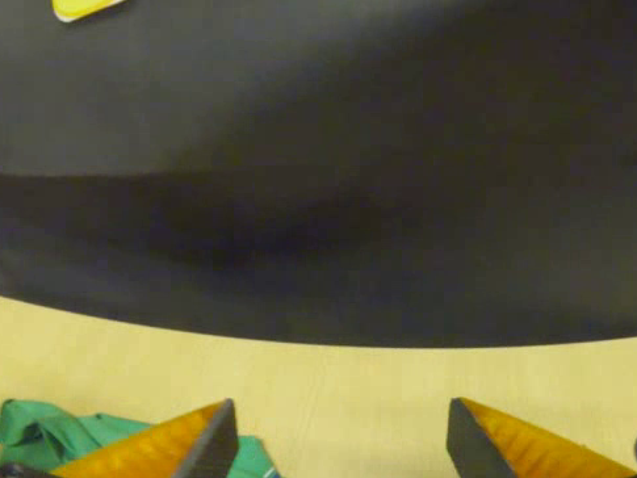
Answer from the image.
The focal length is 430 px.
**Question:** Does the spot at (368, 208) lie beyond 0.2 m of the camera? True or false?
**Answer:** True.

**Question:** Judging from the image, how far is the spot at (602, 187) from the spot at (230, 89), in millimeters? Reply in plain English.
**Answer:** The 3D distance between the spot at (602, 187) and the spot at (230, 89) comes to 276 mm.

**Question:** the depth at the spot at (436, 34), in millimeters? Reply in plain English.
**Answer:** In camera coordinates, the spot at (436, 34) has a depth of 215 mm.

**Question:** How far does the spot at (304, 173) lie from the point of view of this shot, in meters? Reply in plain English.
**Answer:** From where the picture was taken, the spot at (304, 173) is about 0.307 m away.

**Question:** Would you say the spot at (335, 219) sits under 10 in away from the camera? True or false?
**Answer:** False.

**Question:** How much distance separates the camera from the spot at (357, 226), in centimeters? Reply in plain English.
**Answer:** The spot at (357, 226) appears at a camera distance of 32.8 cm.

